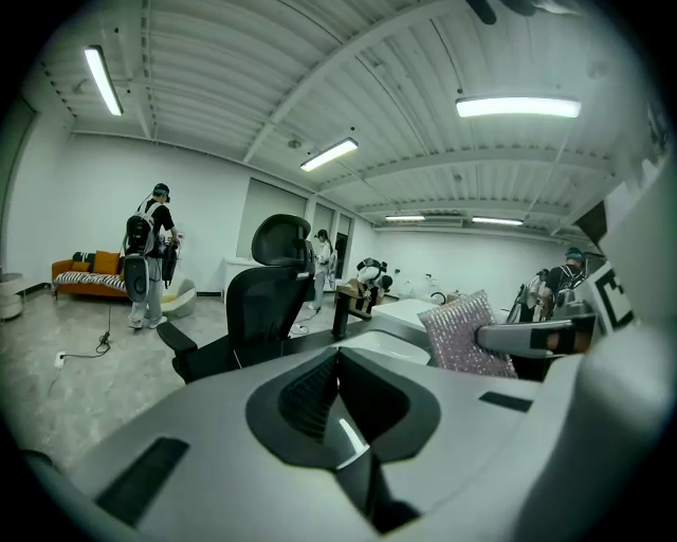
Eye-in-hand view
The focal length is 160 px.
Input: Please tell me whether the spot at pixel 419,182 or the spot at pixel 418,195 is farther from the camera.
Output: the spot at pixel 418,195
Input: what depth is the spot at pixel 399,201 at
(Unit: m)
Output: 3.99 metres
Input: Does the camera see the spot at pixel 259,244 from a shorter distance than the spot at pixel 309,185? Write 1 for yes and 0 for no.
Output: 1
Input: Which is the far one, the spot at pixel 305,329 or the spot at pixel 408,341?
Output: the spot at pixel 305,329
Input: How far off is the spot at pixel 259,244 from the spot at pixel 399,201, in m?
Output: 4.41 metres
